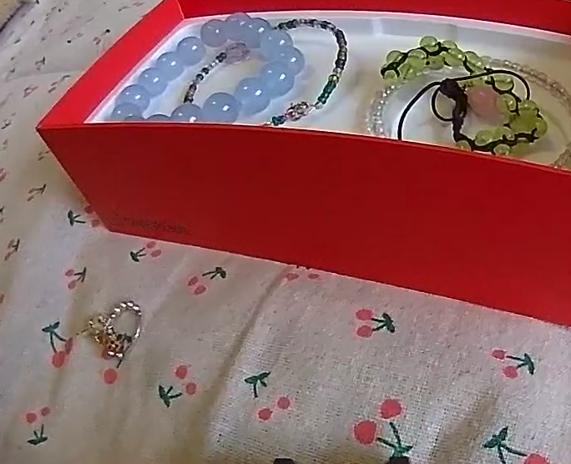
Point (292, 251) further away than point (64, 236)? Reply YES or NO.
NO
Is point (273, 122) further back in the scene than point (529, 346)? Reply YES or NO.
YES
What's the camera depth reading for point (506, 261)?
Seen from the camera, point (506, 261) lies at a depth of 4.7 inches.
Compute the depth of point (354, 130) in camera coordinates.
The depth of point (354, 130) is 5.8 inches.
